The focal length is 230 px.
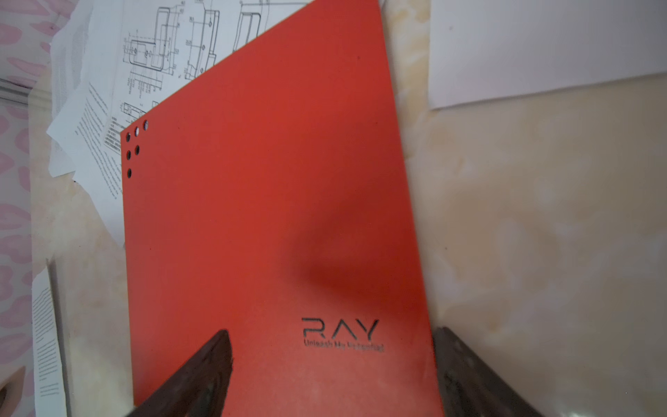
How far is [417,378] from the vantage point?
0.096 meters

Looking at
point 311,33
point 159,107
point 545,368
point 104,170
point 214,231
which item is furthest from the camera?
point 104,170

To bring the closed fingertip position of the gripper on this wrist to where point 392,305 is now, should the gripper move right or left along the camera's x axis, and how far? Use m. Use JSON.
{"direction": "right", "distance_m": 0.027}

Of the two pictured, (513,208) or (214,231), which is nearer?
(513,208)

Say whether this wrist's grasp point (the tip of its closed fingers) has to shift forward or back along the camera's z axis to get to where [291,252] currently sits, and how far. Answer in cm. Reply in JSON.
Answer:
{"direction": "forward", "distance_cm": 2.9}

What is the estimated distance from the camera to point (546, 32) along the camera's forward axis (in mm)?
79

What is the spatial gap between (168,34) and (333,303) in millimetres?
241

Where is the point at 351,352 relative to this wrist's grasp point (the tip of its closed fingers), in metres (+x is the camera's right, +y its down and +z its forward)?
(0.010, 0.012, 0.014)

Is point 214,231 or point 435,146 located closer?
point 435,146

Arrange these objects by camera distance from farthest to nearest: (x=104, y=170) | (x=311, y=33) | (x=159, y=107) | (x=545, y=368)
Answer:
1. (x=104, y=170)
2. (x=159, y=107)
3. (x=311, y=33)
4. (x=545, y=368)

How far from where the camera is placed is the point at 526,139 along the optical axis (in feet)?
0.270

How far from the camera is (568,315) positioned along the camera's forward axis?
7.6 cm

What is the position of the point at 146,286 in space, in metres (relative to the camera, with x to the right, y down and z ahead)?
(-0.153, 0.060, 0.193)

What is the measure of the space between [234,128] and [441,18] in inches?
4.73

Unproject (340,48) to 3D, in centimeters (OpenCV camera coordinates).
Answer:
(0.5, -7.3, 11.3)

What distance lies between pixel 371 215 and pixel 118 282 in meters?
0.302

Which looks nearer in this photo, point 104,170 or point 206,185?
point 206,185

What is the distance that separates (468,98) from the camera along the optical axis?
0.091m

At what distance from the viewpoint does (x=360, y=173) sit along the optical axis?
0.107 metres

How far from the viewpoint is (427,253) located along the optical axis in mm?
98

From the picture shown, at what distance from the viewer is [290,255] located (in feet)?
0.406

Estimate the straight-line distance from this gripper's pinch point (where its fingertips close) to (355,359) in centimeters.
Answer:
2.2

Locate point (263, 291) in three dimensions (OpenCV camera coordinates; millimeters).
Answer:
(-39, 44, 132)

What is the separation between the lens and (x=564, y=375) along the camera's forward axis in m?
0.077

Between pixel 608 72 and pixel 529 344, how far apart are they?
86mm

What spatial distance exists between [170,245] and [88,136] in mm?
248
